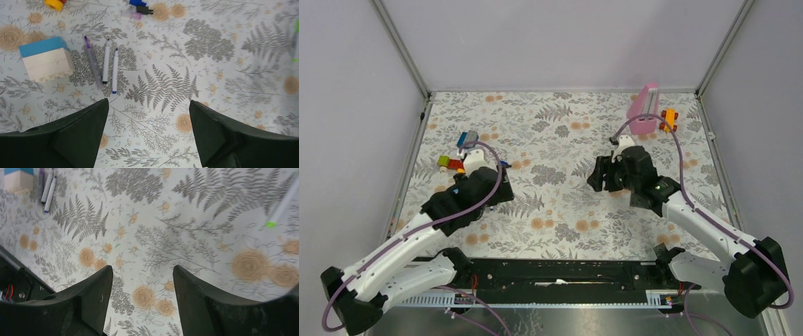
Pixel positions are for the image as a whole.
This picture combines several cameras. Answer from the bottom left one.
> How far forward of the tool tip is the blurred green-tipped pen at pixel (279, 208), along the tool axis? I need it in cm.
9.4
> What's the left-right separation from the fingertips to the blurred green-tipped pen at pixel (279, 208)? I need it in cm.
18.0 right
